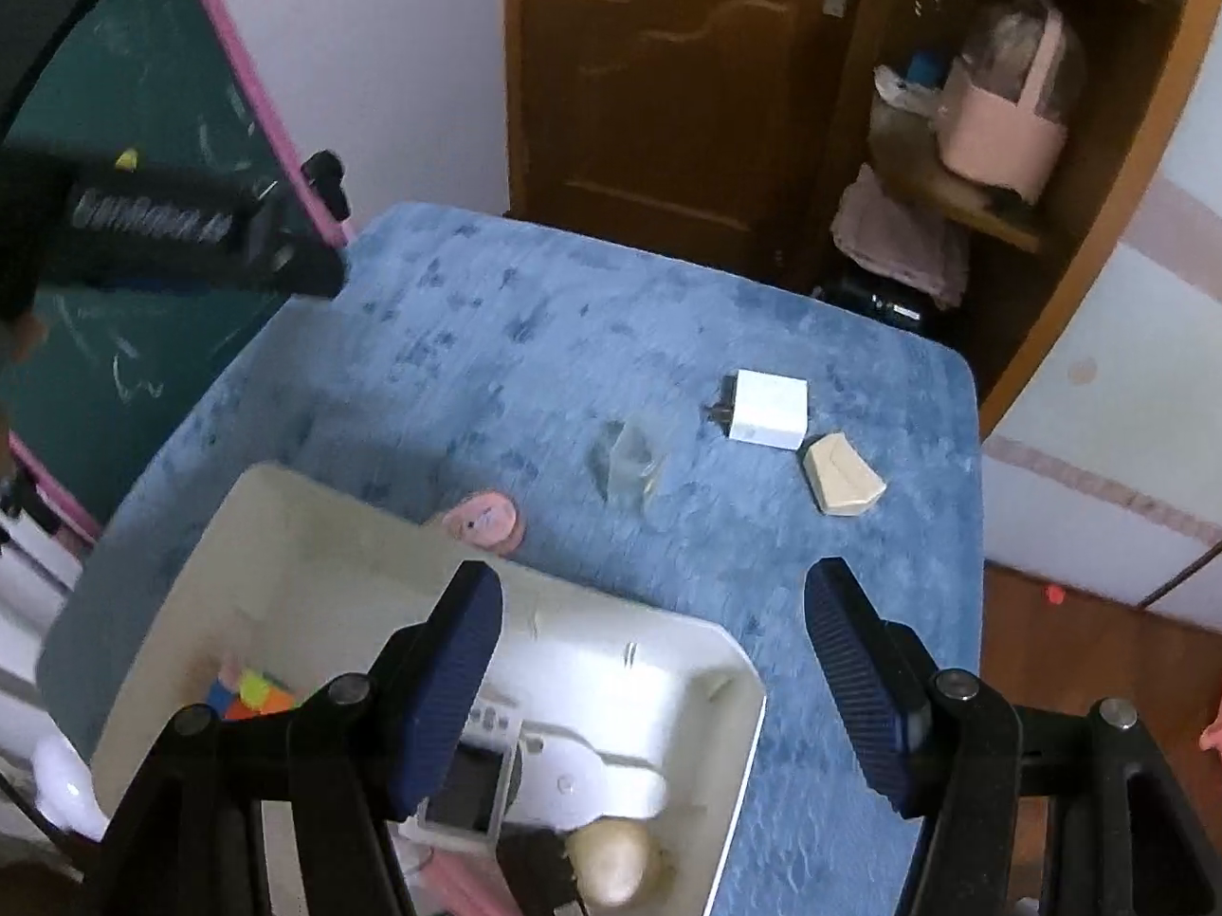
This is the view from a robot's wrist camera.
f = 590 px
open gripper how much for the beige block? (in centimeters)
6.4 cm.
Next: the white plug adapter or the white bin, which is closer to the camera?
The white bin.
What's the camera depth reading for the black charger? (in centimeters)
21.6 cm.
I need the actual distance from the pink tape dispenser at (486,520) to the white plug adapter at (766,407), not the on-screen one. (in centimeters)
21.2 cm.
